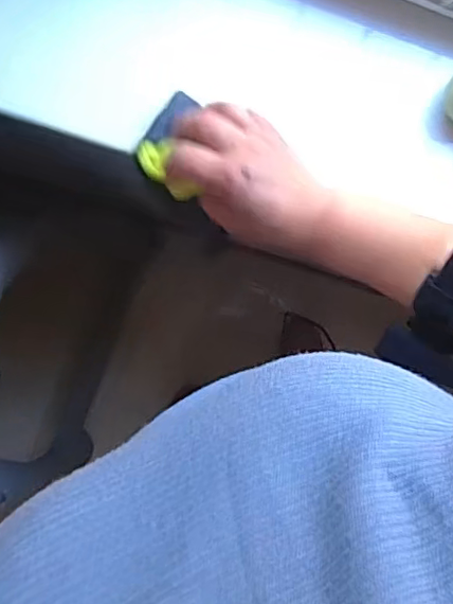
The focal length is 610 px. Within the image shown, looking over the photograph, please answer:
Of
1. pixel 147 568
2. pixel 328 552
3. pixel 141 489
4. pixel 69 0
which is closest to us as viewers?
pixel 328 552

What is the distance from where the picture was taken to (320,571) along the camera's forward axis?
0.201 metres

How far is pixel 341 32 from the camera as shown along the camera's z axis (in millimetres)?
701

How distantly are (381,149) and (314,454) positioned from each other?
1.942 ft

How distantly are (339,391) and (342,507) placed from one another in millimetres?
62

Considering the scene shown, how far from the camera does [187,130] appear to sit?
1.530ft

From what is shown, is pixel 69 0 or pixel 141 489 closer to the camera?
pixel 141 489

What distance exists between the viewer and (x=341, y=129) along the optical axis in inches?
29.92

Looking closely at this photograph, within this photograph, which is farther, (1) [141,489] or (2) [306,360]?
(2) [306,360]

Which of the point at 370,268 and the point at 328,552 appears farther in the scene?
the point at 370,268

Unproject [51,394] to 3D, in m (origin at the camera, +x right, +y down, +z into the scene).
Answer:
(-0.352, 0.188, 1.341)

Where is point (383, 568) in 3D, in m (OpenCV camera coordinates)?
(0.049, 0.081, 0.187)

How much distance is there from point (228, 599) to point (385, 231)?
11.38 inches

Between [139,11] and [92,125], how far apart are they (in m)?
0.132

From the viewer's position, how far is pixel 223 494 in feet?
0.799

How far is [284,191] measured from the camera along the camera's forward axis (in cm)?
45.6

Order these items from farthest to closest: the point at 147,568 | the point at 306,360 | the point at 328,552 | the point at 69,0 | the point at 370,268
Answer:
the point at 69,0 → the point at 370,268 → the point at 306,360 → the point at 147,568 → the point at 328,552

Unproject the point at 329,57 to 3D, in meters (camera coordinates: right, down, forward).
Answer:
(0.129, -0.302, 0.721)

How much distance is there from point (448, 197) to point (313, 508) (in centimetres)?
59.4

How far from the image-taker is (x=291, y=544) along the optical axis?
8.44 inches

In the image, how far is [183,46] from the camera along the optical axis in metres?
0.689

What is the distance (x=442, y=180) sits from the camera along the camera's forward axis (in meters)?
0.720

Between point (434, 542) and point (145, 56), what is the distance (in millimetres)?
616
